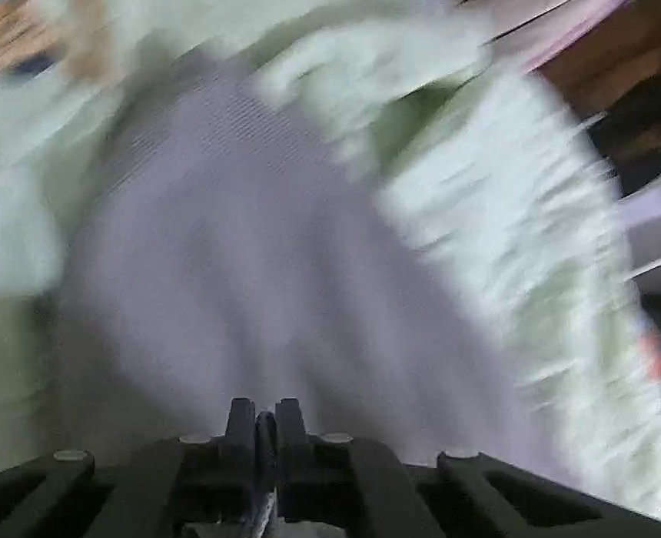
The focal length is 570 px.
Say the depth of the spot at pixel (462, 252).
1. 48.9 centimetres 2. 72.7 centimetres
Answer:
1. 48.9 centimetres
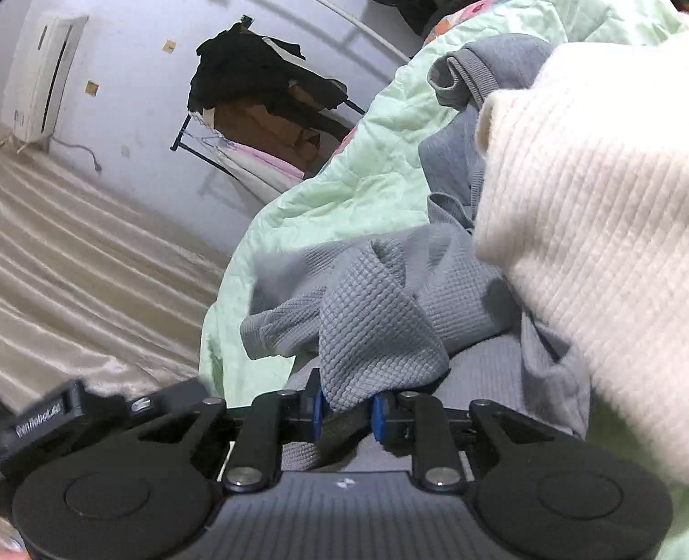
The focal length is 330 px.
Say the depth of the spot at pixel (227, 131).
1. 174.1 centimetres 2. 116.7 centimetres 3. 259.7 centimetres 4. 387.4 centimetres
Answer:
2. 116.7 centimetres
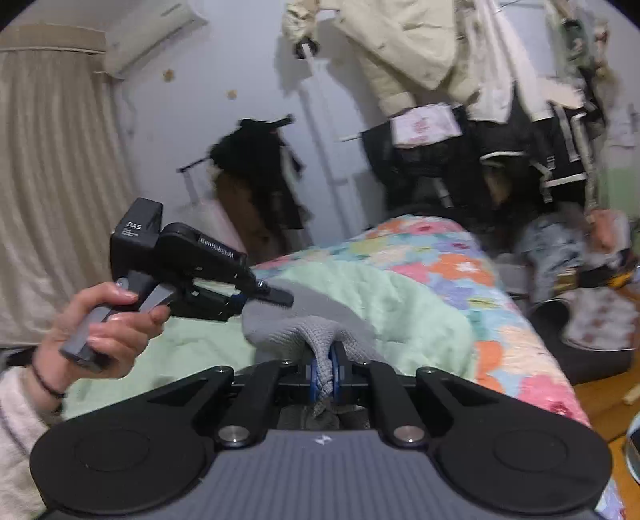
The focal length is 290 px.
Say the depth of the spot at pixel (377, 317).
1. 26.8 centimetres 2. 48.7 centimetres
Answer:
2. 48.7 centimetres
